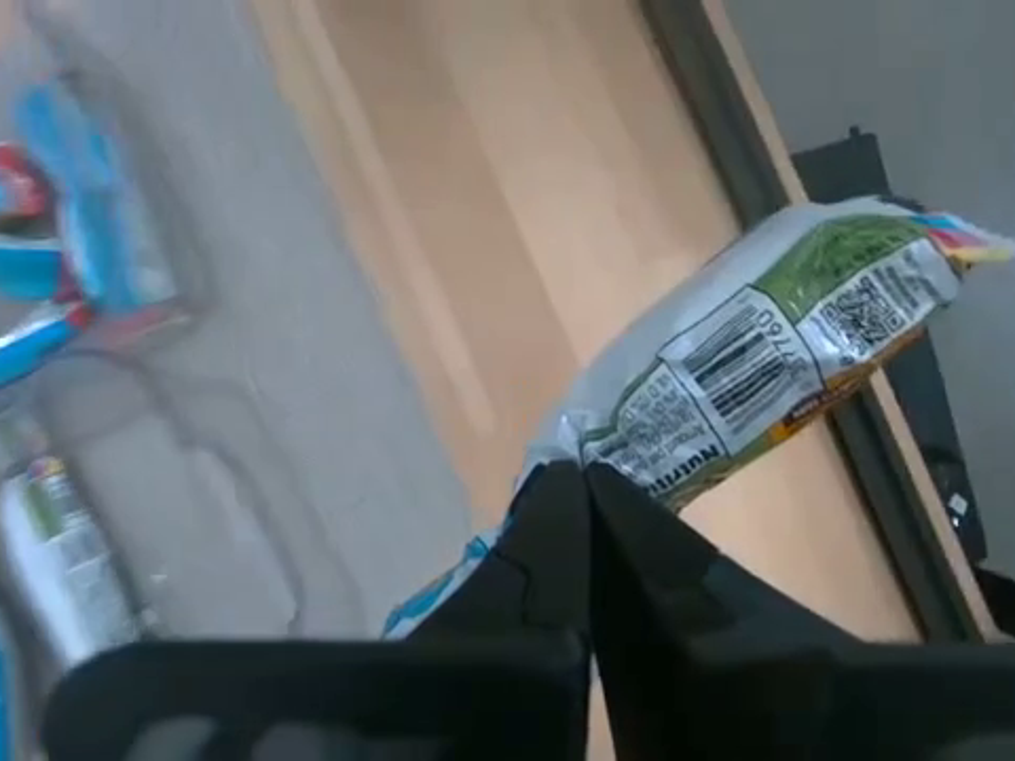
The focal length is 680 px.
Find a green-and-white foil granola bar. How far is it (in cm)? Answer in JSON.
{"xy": [760, 349], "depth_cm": 10.6}
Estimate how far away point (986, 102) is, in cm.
113.3
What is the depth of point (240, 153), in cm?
32.6
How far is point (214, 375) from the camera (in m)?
0.327
